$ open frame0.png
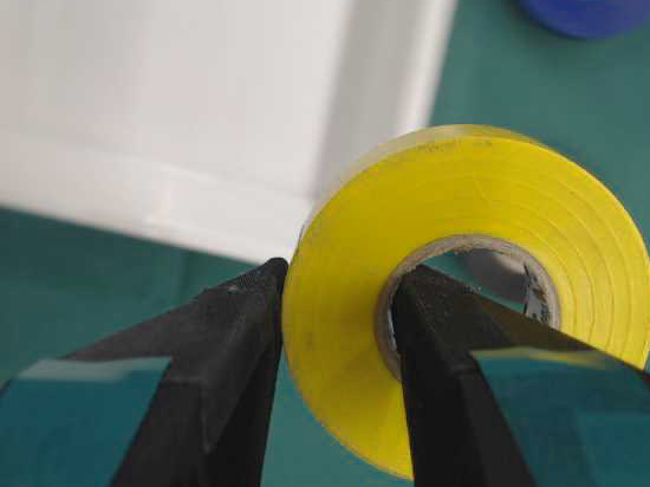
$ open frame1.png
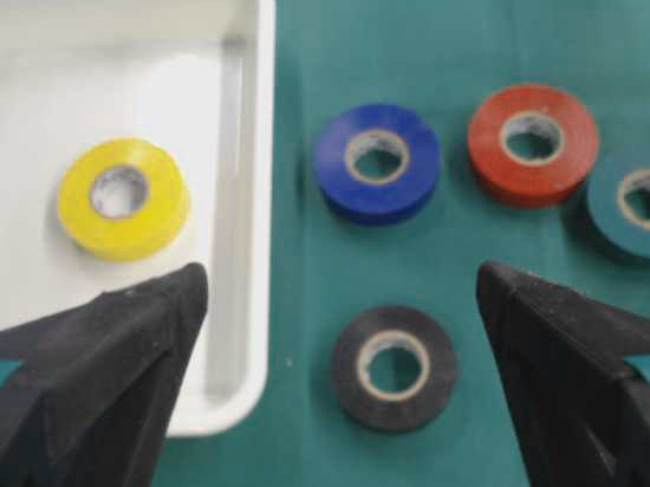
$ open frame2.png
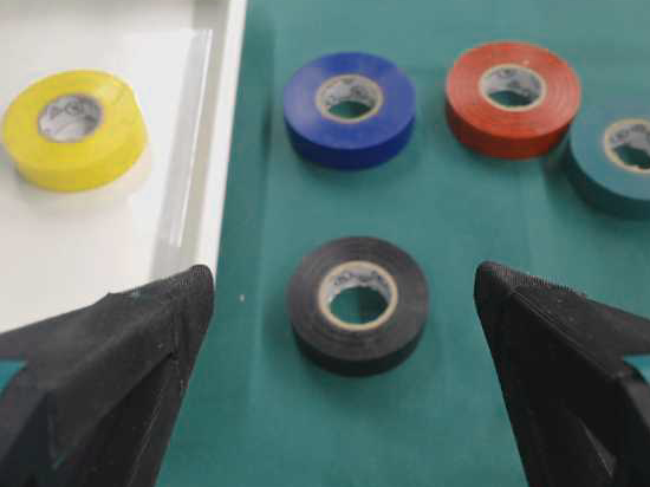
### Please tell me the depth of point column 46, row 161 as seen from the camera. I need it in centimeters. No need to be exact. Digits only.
39

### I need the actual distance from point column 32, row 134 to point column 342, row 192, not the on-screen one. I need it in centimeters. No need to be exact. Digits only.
17

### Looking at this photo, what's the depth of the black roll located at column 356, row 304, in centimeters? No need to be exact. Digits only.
37

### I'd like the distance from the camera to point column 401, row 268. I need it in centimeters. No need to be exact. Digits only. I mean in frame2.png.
36

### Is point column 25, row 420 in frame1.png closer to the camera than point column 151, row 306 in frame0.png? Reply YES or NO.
YES

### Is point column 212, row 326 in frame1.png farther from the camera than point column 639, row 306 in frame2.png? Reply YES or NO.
YES

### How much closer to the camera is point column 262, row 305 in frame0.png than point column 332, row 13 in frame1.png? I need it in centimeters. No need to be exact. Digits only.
38

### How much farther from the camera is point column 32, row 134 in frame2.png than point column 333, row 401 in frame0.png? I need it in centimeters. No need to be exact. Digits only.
26

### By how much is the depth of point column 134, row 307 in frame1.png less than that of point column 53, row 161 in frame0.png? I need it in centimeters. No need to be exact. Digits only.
22

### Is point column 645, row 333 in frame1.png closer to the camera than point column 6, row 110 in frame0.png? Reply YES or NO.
YES

